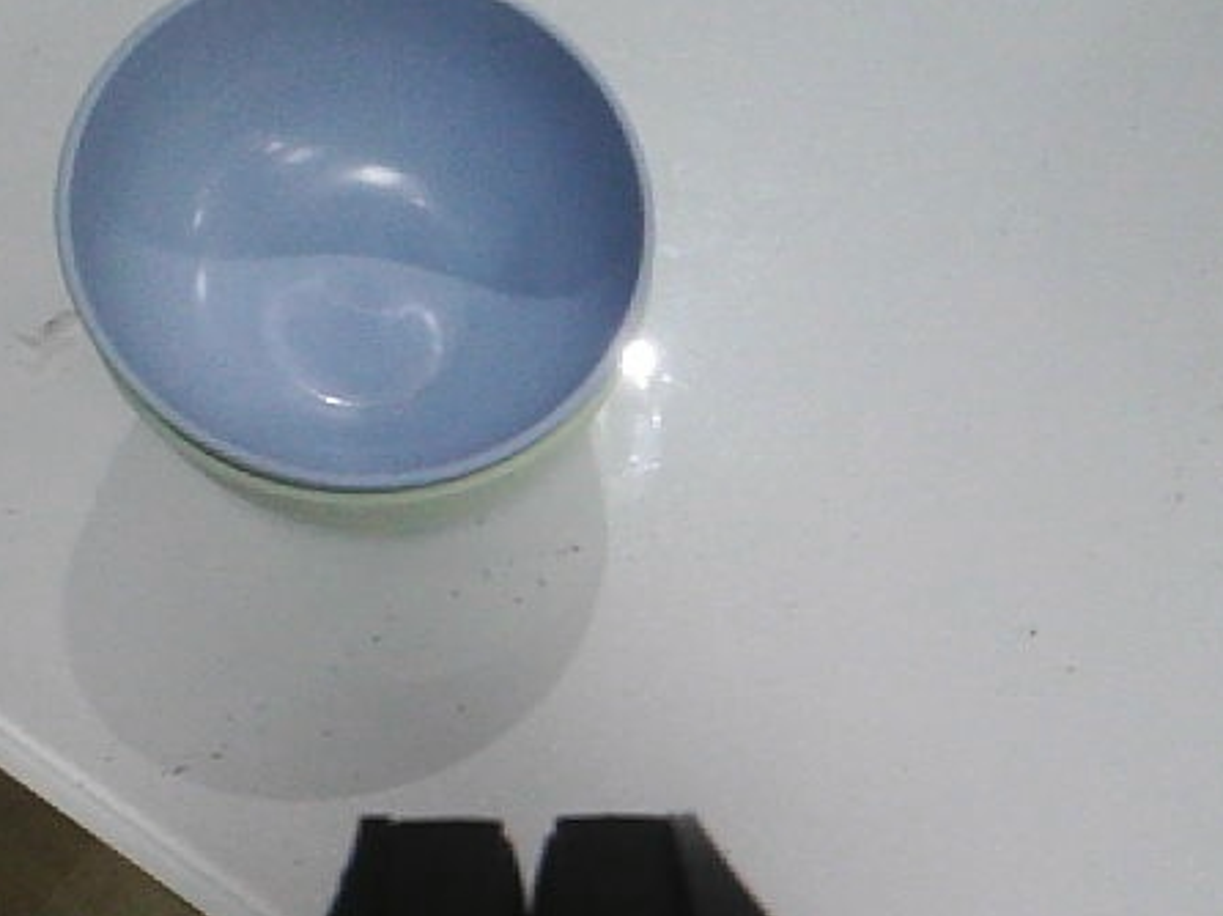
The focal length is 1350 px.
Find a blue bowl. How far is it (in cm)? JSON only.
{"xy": [352, 196], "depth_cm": 36.9}
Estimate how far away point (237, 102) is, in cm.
34.3
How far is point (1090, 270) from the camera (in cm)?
40.1
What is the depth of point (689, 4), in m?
0.441
